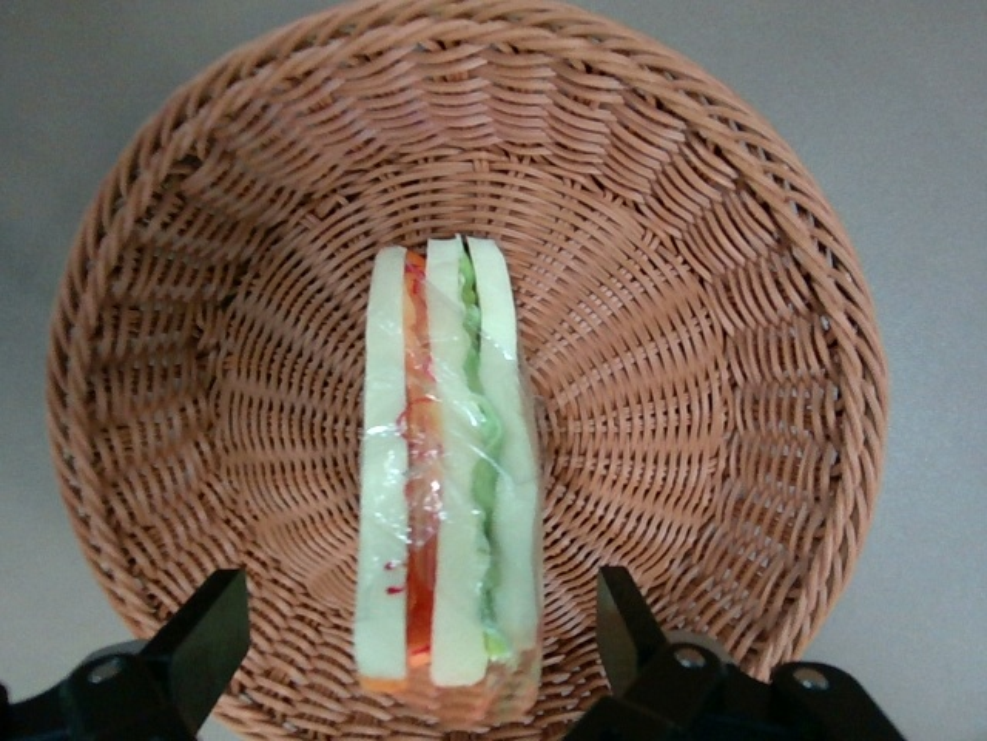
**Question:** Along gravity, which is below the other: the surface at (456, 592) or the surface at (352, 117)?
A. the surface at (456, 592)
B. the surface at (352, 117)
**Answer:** B. the surface at (352, 117)

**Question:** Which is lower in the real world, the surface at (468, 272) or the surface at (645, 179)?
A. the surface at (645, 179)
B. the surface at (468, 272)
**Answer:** A. the surface at (645, 179)

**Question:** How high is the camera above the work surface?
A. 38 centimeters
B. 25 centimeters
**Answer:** B. 25 centimeters

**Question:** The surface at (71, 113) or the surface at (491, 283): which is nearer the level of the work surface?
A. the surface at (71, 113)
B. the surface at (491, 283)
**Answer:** A. the surface at (71, 113)

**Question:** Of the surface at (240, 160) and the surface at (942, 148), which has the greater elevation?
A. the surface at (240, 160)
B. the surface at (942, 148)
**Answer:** A. the surface at (240, 160)

